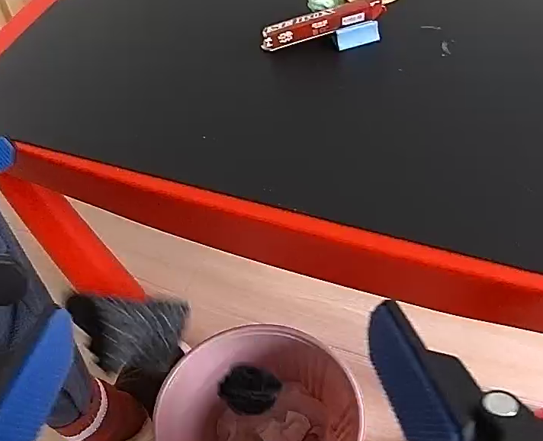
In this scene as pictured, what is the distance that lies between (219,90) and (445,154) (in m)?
0.15

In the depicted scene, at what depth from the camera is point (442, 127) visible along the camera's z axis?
25.7 centimetres

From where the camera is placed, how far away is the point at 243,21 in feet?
1.12

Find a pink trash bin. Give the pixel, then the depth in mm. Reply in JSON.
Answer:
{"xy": [261, 439], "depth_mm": 583}

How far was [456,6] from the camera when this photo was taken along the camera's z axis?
32.1 cm

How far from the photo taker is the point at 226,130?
276 millimetres

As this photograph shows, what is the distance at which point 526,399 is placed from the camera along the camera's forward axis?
0.58 m

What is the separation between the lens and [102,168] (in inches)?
10.75

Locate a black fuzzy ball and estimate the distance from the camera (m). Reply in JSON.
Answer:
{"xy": [250, 391], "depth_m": 0.533}

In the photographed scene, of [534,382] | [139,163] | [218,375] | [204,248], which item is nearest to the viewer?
[139,163]

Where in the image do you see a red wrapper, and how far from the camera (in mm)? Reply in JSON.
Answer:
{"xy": [321, 26], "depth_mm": 297}

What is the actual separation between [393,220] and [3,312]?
0.888ft

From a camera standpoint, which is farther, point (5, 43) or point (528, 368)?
point (528, 368)

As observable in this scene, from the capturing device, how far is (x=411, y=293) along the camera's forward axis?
0.24 meters

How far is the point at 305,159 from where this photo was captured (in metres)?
0.26

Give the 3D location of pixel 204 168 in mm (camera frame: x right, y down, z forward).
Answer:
(-37, -29, 262)

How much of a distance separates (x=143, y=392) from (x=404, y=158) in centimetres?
47.5

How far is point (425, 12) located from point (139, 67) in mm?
223

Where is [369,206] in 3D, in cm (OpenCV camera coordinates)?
(5.0, -0.7, 23.4)

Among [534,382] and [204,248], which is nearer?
[534,382]
